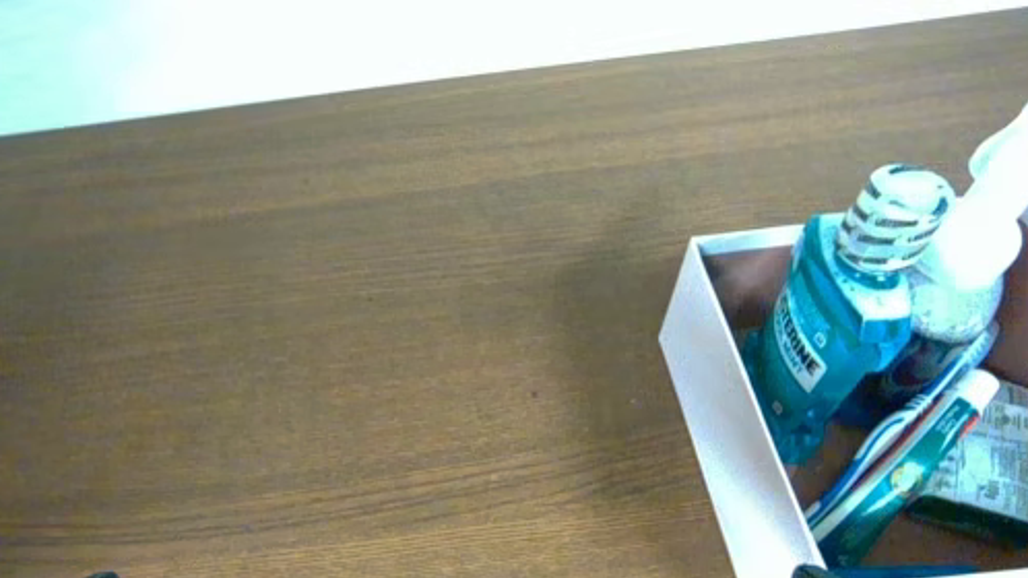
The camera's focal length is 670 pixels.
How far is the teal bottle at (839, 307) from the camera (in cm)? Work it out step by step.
Physical size: about 5.6 cm
Edge pixels: (788, 281), (905, 341)
Size in the image = sqrt((905 - 788)^2 + (341 - 281)^2) = 131 px
Distance from the camera = focal length * physical size / size in the image = 670 * 5.6 / 131 = 28.6 cm
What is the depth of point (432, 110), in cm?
58.5
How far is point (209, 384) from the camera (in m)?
0.437
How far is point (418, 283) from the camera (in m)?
0.475
